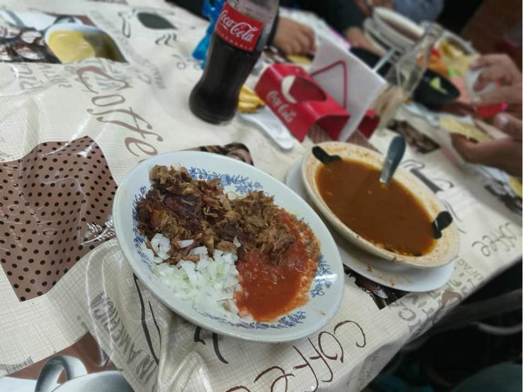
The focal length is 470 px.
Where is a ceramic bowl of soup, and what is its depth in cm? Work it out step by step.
Position in the image: (380, 208)
Edges: (303, 157), (454, 256)
Apparent size = sqrt((454 - 303)**2 + (256 - 157)**2) = 181 px
Physical size ~ 18.8 cm
Depth = focal length * physical size / apparent size = 470 * 18.8 / 181 = 48.8 cm
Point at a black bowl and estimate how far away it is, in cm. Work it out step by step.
Position in the image: (423, 85)
Edges: (350, 49), (455, 100)
Apparent size = sqrt((455 - 350)**2 + (100 - 49)**2) = 117 px
Physical size ~ 20.0 cm
Depth = focal length * physical size / apparent size = 470 * 20.0 / 117 = 80.3 cm
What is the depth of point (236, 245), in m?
0.38
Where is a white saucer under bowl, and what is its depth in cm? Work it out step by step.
Position in the image: (373, 261)
Edges: (285, 182), (428, 291)
Apparent size = sqrt((428 - 285)**2 + (291 - 182)**2) = 180 px
Physical size ~ 17.0 cm
Depth = focal length * physical size / apparent size = 470 * 17.0 / 180 = 44.4 cm
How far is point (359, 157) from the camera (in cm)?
55.1
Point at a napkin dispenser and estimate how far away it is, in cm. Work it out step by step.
Position in the image: (300, 100)
Edges: (262, 74), (341, 130)
Apparent size = sqrt((341 - 262)**2 + (130 - 74)**2) = 97 px
Physical size ~ 12.5 cm
Depth = focal length * physical size / apparent size = 470 * 12.5 / 97 = 60.6 cm
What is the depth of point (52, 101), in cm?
43.3
